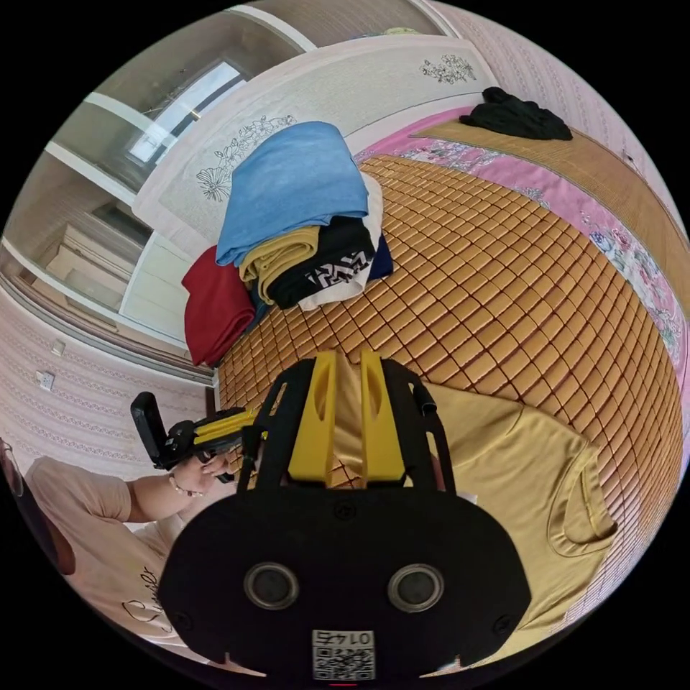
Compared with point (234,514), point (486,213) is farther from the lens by 17.7 centimetres.
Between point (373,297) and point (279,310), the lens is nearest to point (373,297).
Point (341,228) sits 22.0 centimetres from the camera.
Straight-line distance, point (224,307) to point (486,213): 47.7 centimetres.
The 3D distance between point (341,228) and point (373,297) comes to 9.7 centimetres.
